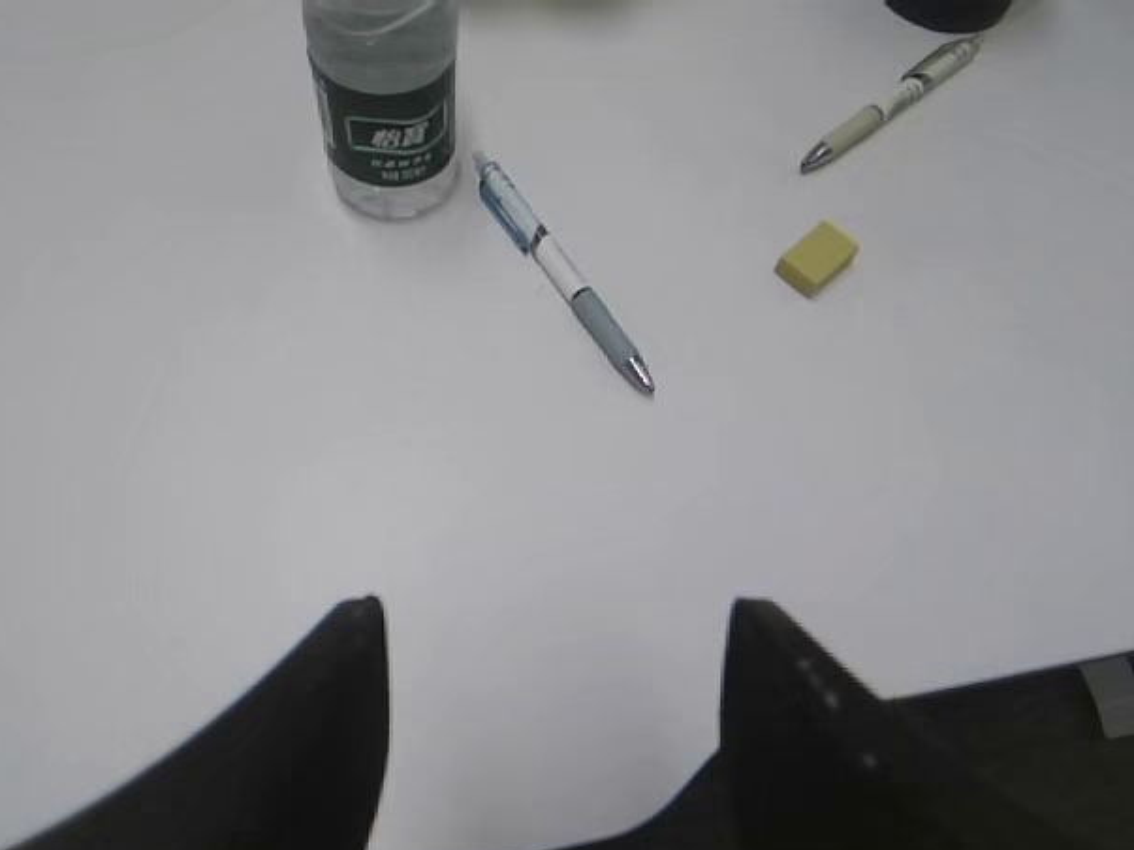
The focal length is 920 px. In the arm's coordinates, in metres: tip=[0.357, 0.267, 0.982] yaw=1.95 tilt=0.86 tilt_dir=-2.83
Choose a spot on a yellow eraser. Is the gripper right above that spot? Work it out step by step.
Yellow eraser: at (826, 249)
Spot straight below the gripper: (491, 826)
Error right in the image ≈ 0.146 m
Error up in the image ≈ 0.241 m
Image right, in the arm's axes = (cos(yaw), sin(yaw)) = (cos(1.95), sin(1.95)) = (-0.370, 0.929)
Image up, in the arm's axes = (-sin(yaw), cos(yaw)) = (-0.929, -0.370)
Move = error right × image right + error up × image up = 0.146 × (-0.370, 0.929) + 0.241 × (-0.929, -0.370) = (-0.278, 0.046) m
Target = tip + move = (0.357, 0.267) + (-0.278, 0.046) = (0.079, 0.313) m
Length of the move = √((-0.278)² + 0.046²) = 0.282 m
Lined up (within 0.02 m)? 0.282 ≥ 0.02, so no
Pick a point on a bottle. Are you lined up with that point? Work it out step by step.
Bottle: at (384, 55)
Spot straight below the gripper: (491, 826)
Error right in the image ≈ -0.048 m
Error up in the image ≈ 0.249 m
Image right, in the arm's axes = (cos(yaw), sin(yaw)) = (cos(1.95), sin(1.95)) = (-0.370, 0.929)
Image up, in the arm's axes = (-sin(yaw), cos(yaw)) = (-0.929, -0.370)
Move = error right × image right + error up × image up = -0.048 × (-0.370, 0.929) + 0.249 × (-0.929, -0.370) = (-0.214, -0.137) m
Target = tip + move = (0.357, 0.267) + (-0.214, -0.137) = (0.143, 0.130) m
Length of the move = √((-0.214)² + (-0.137)²) = 0.254 m
Lined up (within 0.02 m)? 0.254 ≥ 0.02, so no
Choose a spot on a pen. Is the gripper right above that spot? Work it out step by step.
Pen: at (504, 202)
Spot straight below the gripper: (491, 826)
Error right in the image ≈ -0.001 m
Error up in the image ≈ 0.262 m
Image right, in the arm's axes = (cos(yaw), sin(yaw)) = (cos(1.95), sin(1.95)) = (-0.370, 0.929)
Image up, in the arm's axes = (-sin(yaw), cos(yaw)) = (-0.929, -0.370)
Move = error right × image right + error up × image up = -0.001 × (-0.370, 0.929) + 0.262 × (-0.929, -0.370) = (-0.243, -0.098) m
Target = tip + move = (0.357, 0.267) + (-0.243, -0.098) = (0.114, 0.169) m
Length of the move = √((-0.243)² + (-0.098)²) = 0.262 m
Lined up (within 0.02 m)? 0.262 ≥ 0.02, so no
